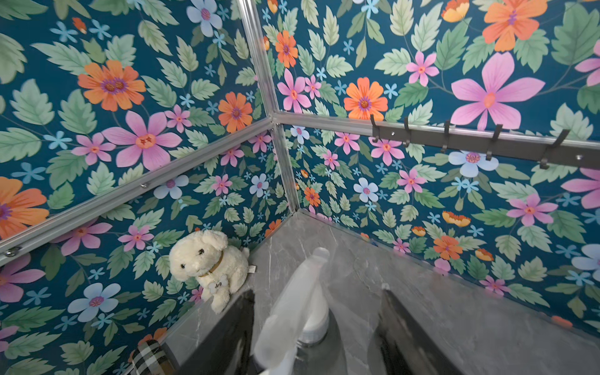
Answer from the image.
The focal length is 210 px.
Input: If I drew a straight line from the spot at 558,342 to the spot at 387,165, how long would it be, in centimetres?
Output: Just about 51.3 cm.
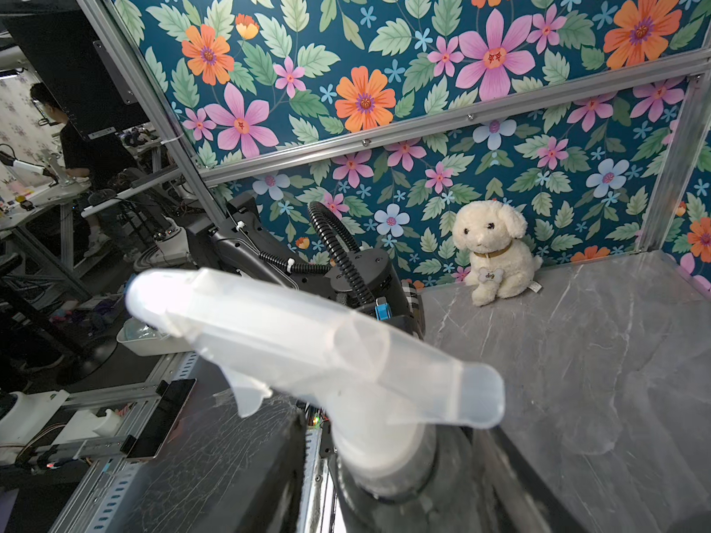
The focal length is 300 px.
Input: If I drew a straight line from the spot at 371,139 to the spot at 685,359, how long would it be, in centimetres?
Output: Just about 68.4 cm.
